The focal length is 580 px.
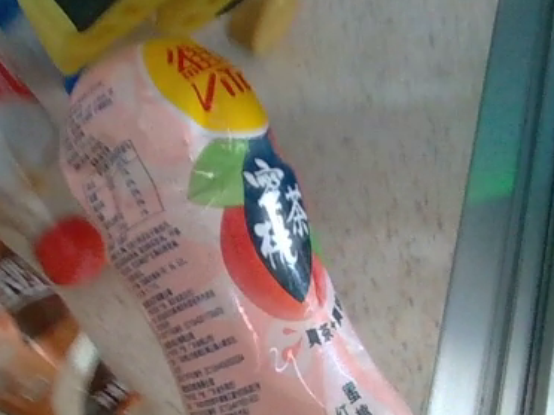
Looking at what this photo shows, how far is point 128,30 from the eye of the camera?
188mm

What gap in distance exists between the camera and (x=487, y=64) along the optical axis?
0.319 metres

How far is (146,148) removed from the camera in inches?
6.20

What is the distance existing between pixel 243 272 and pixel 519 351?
0.164m

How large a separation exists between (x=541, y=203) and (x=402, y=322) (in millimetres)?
95

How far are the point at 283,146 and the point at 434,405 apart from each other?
0.462ft

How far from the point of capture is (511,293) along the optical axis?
279mm

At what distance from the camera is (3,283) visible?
0.724 feet

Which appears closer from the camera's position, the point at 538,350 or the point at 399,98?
the point at 538,350

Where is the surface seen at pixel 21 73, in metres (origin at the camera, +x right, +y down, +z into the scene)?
(-0.129, -0.068, 0.284)

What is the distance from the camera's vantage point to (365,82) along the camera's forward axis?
1.033ft

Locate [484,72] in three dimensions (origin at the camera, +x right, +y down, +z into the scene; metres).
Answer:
(0.103, -0.068, 0.315)

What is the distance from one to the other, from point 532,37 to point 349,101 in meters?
0.110

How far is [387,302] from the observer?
26.6 centimetres

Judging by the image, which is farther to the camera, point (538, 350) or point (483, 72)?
point (483, 72)

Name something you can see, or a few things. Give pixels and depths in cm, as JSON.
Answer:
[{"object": "pink-labelled bottle", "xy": [240, 304], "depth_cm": 15.6}]

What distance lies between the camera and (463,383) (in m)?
0.256

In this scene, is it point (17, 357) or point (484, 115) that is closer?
point (17, 357)
